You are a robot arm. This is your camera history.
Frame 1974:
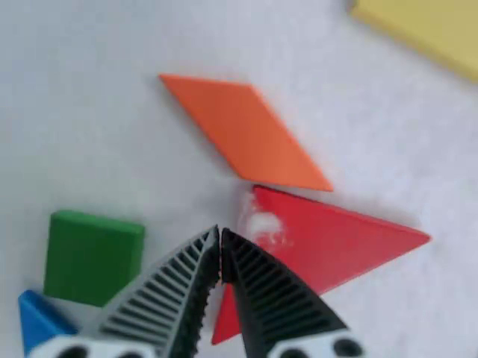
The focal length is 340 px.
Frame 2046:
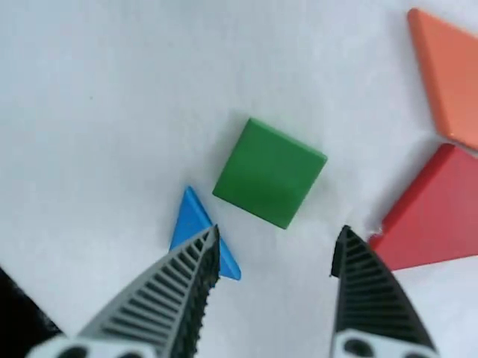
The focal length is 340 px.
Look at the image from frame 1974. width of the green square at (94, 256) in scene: 3.6 cm
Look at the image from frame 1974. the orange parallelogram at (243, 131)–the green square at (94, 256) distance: 7.6 cm
